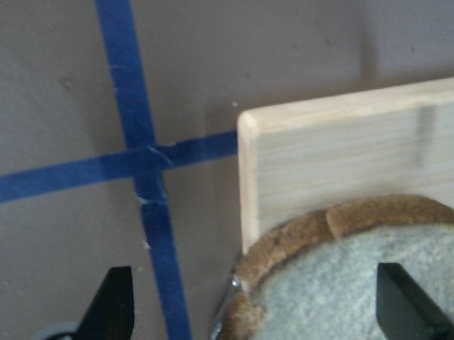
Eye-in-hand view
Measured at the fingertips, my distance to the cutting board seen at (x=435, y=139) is 8 centimetres.
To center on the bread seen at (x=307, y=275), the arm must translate right.
